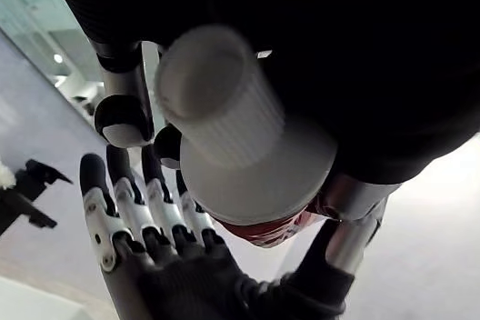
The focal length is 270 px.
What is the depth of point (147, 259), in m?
0.111
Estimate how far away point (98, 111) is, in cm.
11.4
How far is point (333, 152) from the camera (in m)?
0.064
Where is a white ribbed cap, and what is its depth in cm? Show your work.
Position in the image: (215, 95)
Edges: (183, 35), (250, 164)
Size in the image = √((250 − 183)² + (164 − 35)²) = 145 px
Physical size ≈ 3.2 cm
Depth = focal length × physical size / size in the image = 270 × 3.2 / 145 = 6.0 cm
